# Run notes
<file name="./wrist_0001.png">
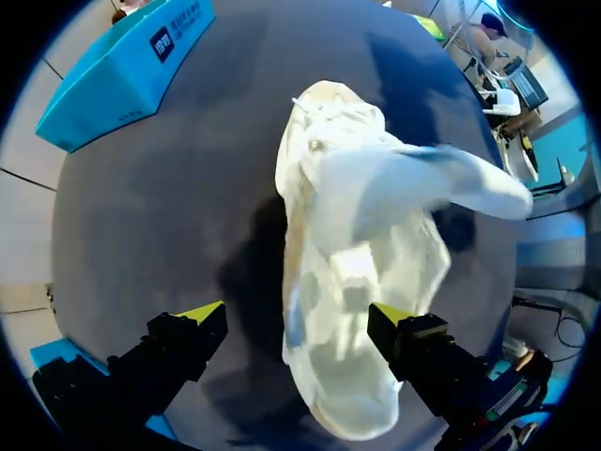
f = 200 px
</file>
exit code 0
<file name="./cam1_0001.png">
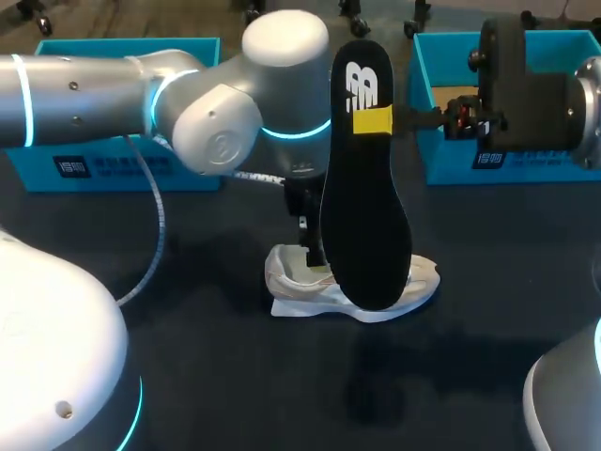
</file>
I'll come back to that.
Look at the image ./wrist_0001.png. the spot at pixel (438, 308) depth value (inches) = 7.4
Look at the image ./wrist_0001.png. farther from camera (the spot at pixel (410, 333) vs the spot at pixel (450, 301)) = spot at pixel (450, 301)
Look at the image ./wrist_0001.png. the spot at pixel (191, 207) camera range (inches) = 7.3
